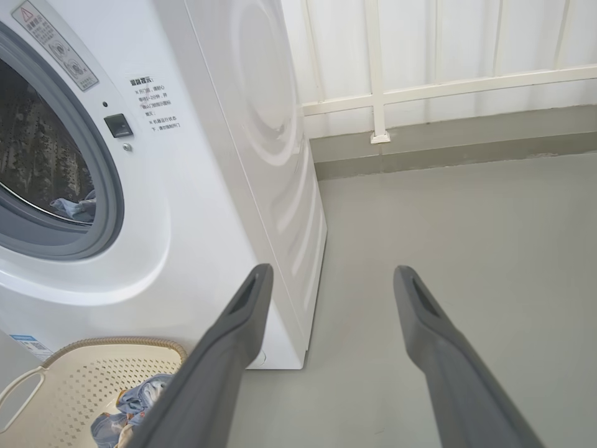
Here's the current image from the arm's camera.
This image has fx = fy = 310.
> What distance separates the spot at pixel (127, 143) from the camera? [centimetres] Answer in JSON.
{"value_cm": 32.8}
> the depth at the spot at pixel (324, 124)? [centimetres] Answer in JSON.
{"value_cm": 111.5}
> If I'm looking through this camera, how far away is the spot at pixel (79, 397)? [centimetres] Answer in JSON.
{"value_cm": 55.6}
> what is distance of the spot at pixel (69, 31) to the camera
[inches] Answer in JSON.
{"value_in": 10.5}
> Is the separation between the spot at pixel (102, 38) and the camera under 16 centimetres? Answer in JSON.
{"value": false}
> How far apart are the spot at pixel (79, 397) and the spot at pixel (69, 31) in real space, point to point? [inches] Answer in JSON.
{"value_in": 23.3}
